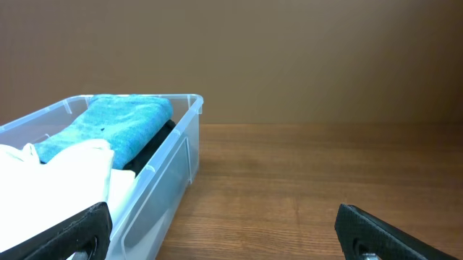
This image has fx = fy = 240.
Prompt: my fingertips and the cloth @ <123, 120>: how far apart (inches)?
Response: Measured from the fingertips, the cloth @ <123, 120> is 13 in away.

Prompt: my fingertips and the white garment @ <48, 191>: how far apart (inches)?
Response: Measured from the fingertips, the white garment @ <48, 191> is 8 in away.

